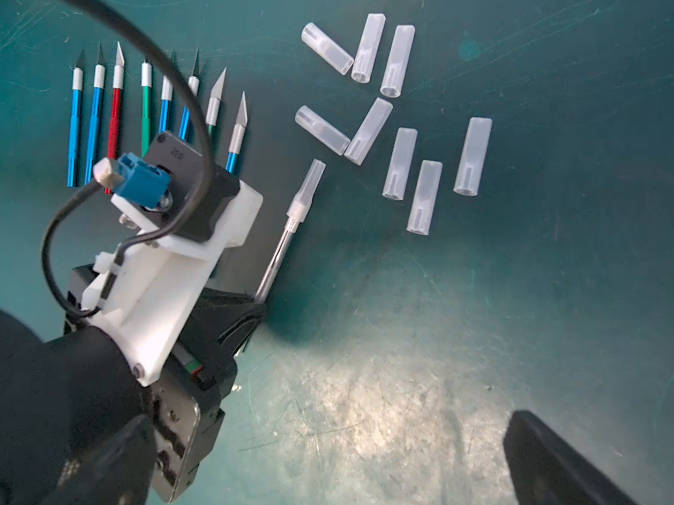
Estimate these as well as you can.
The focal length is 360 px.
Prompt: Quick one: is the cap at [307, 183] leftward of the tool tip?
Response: Yes.

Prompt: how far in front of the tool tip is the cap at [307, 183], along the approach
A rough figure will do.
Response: 17 centimetres.

